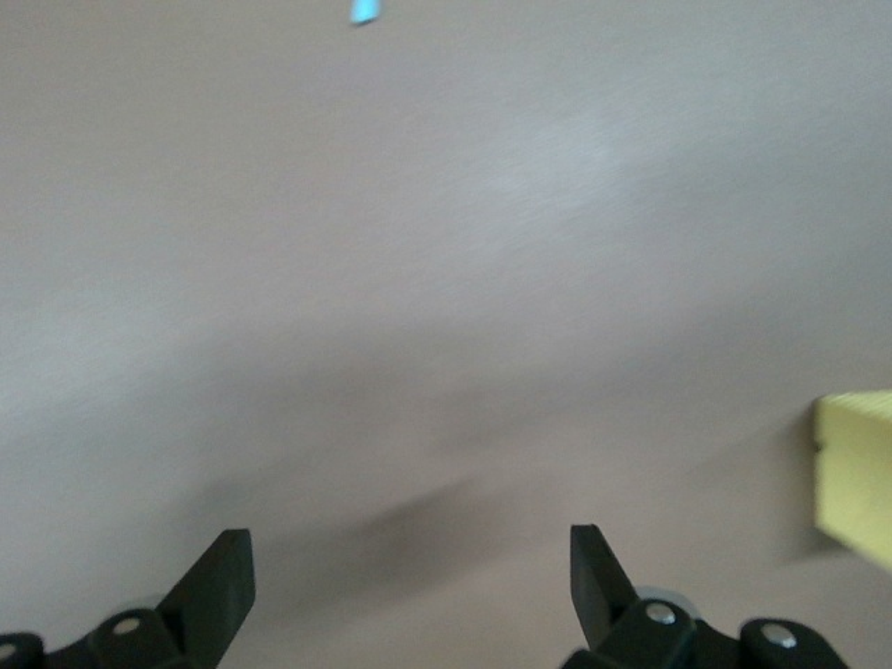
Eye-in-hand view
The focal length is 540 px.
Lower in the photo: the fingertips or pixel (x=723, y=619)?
pixel (x=723, y=619)

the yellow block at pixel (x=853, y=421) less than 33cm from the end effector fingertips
yep

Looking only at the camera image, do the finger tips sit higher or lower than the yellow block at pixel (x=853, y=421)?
lower

